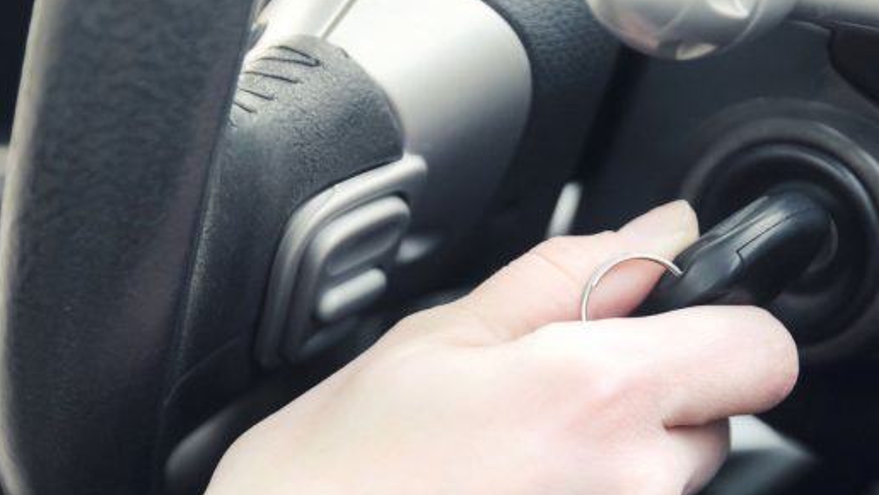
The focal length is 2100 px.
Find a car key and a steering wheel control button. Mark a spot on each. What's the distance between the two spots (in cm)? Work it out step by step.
Car key: pixel (746, 255), depth ≈ 49.0 cm
Steering wheel control button: pixel (337, 260), depth ≈ 52.6 cm
Gap across the image ≈ 9.8 cm
Depth gap = 52.6 - 49.0 = 3.6 cm
Straight-line distance = √(gap across the image² + depth gap²) = √(9.8² + 3.6²) = 10.4 cm
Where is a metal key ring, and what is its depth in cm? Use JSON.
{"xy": [617, 265], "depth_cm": 48.9}
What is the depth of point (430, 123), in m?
0.537
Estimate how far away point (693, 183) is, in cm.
57.9
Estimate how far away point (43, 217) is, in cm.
41.9
